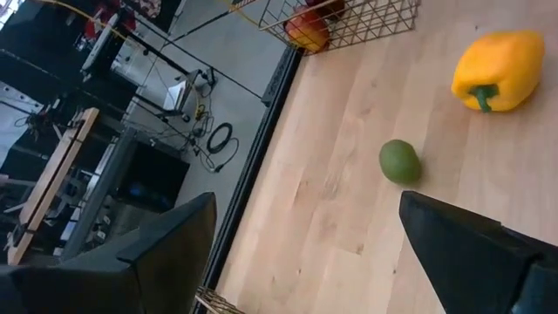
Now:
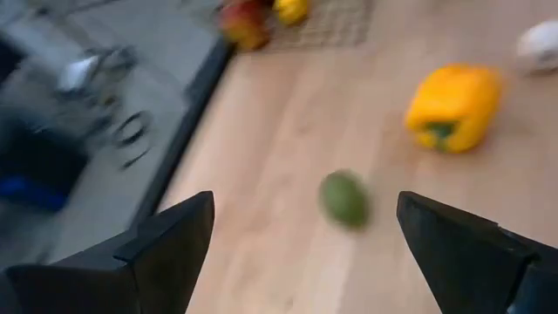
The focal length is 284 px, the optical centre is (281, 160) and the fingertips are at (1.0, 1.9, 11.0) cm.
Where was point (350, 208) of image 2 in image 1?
[405, 167]
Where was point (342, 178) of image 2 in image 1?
[397, 144]
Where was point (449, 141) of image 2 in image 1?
[491, 103]
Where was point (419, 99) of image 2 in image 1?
[460, 70]
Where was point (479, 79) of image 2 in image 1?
[514, 42]
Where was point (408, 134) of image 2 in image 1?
[458, 102]
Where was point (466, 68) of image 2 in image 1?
[507, 33]
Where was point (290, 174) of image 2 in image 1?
[356, 149]
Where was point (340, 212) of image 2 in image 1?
[396, 174]
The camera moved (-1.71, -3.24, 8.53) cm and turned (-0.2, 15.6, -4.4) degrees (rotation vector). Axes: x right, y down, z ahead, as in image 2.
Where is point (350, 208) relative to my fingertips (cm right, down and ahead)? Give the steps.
Match in image 1: (405, 167)
Lens distortion: small
Without the rotation = (405, 167) rotated by (0.2, -15.6, 4.4) degrees = (320, 171)
Disparity in y = 171 − 208 = -37 px
Pixels from centre = 171 − 160 = 11 px
Depth = (focal length × move down − pixels from centre × move ahead) ÷ disparity = (284 × (-3.24) − 11 × 8.53) ÷ (-37) = (-920.16 − 93.83) ÷ (-37) = -1013.99 ÷ (-37) = 27.4 cm
Right of the camera = (x − centre x) × depth ÷ focal length = (350 − 281) × 27.4 ÷ 284 = 6.7 cm
Down from the camera = (y − centre y) × depth ÷ focal length = (208 − 160) × 27.4 ÷ 284 = 4.6 cm
Offset = (right, down, depth) − fingertips = (6.7, 4.6, 27.4) − (1.0, 1.9, 11.0) = (5.7, 2.7, 16.4) cm
Between the fingers? no
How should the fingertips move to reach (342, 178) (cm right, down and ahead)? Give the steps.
Match in image 1: (397, 144)
Lens distortion: small
Without the rotation = (397, 144) rotated by (0.2, -15.6, 4.4) degrees = (315, 150)
Disparity in y = 150 − 178 = -28 px
Pixels from centre = 150 − 160 = -10 px
Depth = (focal length × move down − pixels from centre × move ahead) ÷ disparity = (284 × (-3.24) − (-10) × 8.53) ÷ (-28) = (-920.16 − (-85.3)) ÷ (-28) = -834.86 ÷ (-28) = 29.8 cm
Right of the camera = (x − centre x) × depth ÷ focal length = (342 − 281) × 29.8 ÷ 284 = 6.4 cm
Down from the camera = (y − centre y) × depth ÷ focal length = (178 − 160) × 29.8 ÷ 284 = 1.9 cm
Offset = (right, down, depth) − fingertips = (6.4, 1.9, 29.8) − (1.0, 1.9, 11.0) = (5.4, 0.0, 18.8) cm
Between the fingers? no
